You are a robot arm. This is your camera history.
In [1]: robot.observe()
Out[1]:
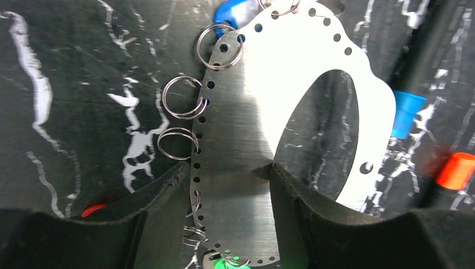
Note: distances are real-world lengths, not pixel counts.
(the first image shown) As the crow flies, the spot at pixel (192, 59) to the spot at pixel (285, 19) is 0.050 meters.
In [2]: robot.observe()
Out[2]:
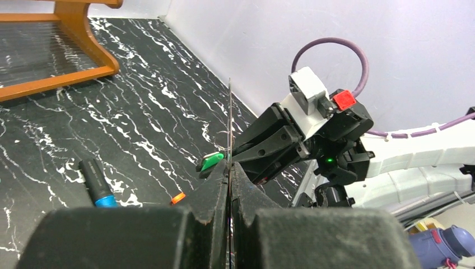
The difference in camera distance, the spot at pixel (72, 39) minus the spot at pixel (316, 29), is -0.140 meters.
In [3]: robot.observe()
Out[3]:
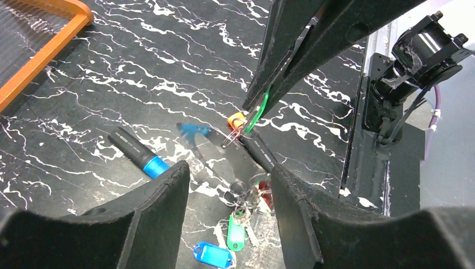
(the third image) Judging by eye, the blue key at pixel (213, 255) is 0.287 meters from the camera.
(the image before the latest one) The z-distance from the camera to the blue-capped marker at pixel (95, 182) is 0.361 meters.
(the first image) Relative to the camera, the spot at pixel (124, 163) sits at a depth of 0.137 meters.
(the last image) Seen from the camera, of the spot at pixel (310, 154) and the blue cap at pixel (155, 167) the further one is the spot at pixel (310, 154).
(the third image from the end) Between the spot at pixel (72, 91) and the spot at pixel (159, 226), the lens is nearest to the spot at pixel (159, 226).
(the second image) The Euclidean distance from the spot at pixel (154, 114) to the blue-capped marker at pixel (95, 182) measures 0.214 meters.
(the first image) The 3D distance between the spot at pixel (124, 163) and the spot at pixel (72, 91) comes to 0.046 meters.
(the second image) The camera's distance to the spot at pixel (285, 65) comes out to 0.741 meters.
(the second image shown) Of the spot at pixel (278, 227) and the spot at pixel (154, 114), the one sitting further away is the spot at pixel (154, 114).
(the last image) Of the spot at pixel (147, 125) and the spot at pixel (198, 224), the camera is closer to the spot at pixel (198, 224).
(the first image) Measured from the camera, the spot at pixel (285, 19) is 0.116 meters away.
